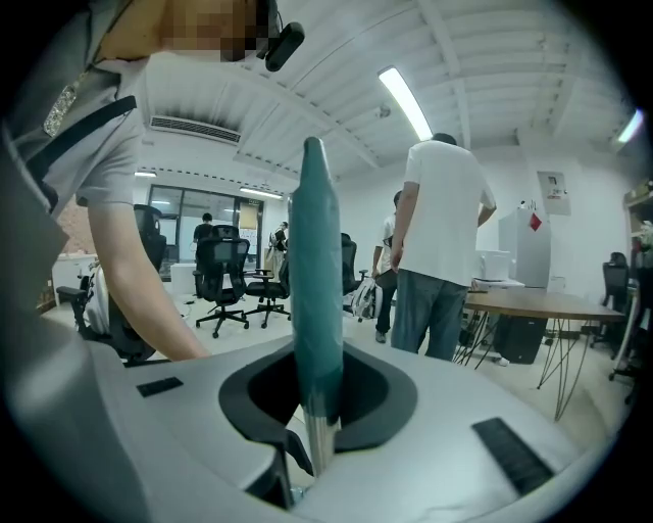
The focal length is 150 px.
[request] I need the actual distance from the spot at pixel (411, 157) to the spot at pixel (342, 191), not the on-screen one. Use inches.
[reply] Somewhere around 115.5 inches.
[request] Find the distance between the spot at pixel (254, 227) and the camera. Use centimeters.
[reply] I'd estimate 453.8 centimeters.
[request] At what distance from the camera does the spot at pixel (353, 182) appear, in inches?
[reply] The spot at pixel (353, 182) sits about 124.9 inches away.
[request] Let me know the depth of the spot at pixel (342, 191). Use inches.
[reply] 133.4 inches or so.
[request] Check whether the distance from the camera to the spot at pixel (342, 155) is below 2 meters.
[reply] No.
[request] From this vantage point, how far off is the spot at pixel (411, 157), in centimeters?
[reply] About 64.6 centimeters.
